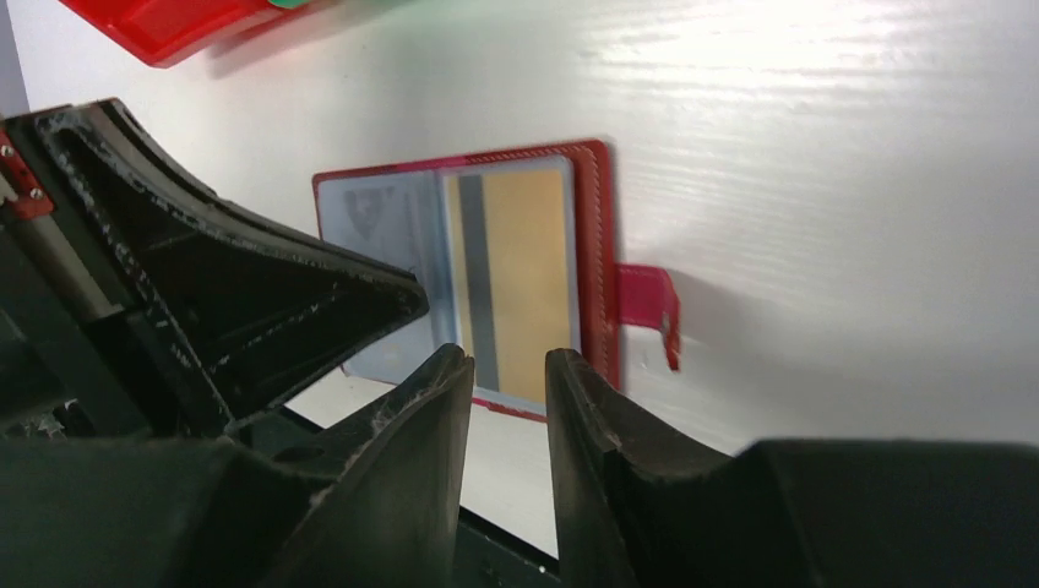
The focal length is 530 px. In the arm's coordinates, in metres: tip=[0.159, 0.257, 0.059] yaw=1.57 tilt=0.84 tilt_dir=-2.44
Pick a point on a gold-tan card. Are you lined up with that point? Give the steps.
Gold-tan card: at (533, 270)
Where the gripper would land, going straight down: (587, 314)
Gap right in the image ≈ -0.021 m
Gap up in the image ≈ 0.013 m
Image right, in the arm's axes = (cos(yaw), sin(yaw)) = (cos(1.57), sin(1.57)) = (0.001, 1.000)
Image up, in the arm's axes = (-sin(yaw), cos(yaw)) = (-1.000, 0.001)
Move = gap right × image right + gap up × image up = -0.021 × (0.001, 1.000) + 0.013 × (-1.000, 0.001) = (-0.013, -0.021) m
Target = tip + move = (0.159, 0.257) + (-0.013, -0.021) = (0.146, 0.236) m
Distance to move = √((-0.013)² + (-0.021)²) = 0.025 m
Lined up (within 0.02 m)? 0.025 ≥ 0.02, so no
